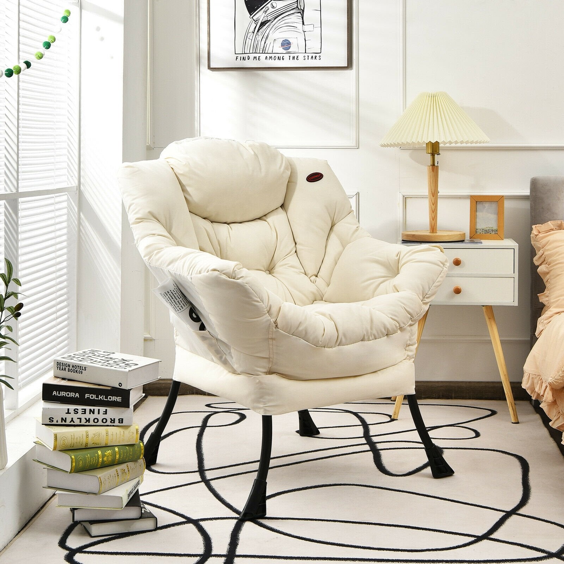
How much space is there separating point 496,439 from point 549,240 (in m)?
0.77

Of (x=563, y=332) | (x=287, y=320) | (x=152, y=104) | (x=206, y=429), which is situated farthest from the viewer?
(x=152, y=104)

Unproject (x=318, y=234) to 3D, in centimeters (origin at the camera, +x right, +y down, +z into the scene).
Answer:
(13, -17, 213)

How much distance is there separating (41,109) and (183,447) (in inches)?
48.7

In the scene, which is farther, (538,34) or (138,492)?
(538,34)

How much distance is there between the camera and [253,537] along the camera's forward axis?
4.90 feet

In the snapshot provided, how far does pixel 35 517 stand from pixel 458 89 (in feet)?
7.33

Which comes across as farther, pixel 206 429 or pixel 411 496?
pixel 206 429

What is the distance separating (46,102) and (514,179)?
6.20ft

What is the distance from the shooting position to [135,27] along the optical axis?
2.43 m

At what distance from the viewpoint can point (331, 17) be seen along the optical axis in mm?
2584

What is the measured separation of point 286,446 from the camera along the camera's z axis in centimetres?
209

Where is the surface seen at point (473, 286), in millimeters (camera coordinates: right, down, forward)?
(736, 16, 2340)

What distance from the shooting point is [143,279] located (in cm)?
265

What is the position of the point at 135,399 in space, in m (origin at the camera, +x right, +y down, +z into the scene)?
(-0.38, 0.31, 1.59)

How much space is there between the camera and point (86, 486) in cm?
147

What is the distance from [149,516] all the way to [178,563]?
7.2 inches

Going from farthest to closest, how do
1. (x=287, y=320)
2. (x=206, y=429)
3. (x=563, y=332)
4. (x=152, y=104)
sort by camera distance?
(x=152, y=104) > (x=206, y=429) > (x=563, y=332) > (x=287, y=320)

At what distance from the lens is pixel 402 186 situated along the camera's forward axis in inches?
104

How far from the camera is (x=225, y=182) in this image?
1962 millimetres

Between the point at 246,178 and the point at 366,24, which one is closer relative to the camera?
the point at 246,178

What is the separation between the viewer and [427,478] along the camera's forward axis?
183 cm

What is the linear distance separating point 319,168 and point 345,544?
1279 millimetres
